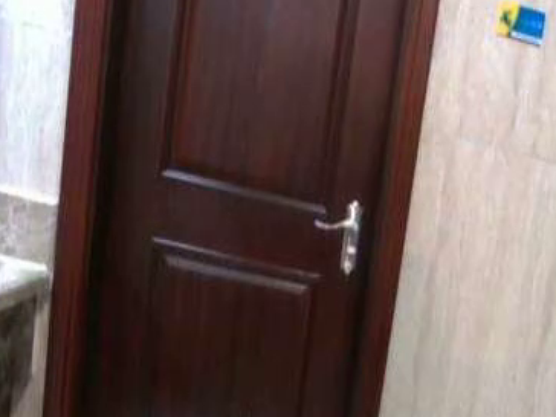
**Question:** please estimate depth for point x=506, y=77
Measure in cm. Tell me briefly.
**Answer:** Somewhere near 117 cm.

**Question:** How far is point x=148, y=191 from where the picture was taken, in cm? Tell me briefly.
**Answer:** 127 cm, roughly.

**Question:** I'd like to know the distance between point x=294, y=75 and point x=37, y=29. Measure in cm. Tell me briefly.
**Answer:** About 57 cm apart.

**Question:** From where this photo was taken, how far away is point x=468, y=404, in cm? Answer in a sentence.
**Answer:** It's about 116 cm away.

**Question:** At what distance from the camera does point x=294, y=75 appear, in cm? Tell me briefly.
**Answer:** Estimated at 127 cm.

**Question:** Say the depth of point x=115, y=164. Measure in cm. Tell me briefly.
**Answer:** 127 cm from the camera.

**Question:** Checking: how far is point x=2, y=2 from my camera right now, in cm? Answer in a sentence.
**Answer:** I'd say 119 cm.

